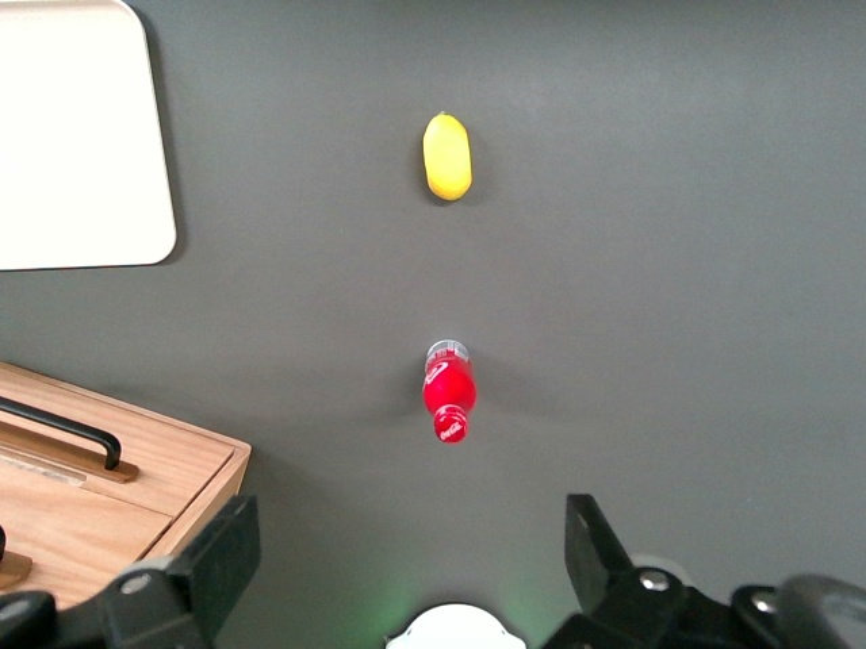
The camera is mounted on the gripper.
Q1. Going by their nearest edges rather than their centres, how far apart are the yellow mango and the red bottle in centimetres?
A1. 15.6cm

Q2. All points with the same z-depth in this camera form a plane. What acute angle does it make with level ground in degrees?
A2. 12 degrees

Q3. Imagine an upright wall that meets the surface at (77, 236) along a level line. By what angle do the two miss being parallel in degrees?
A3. 90 degrees

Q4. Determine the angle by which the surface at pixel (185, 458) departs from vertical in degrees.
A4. 2 degrees

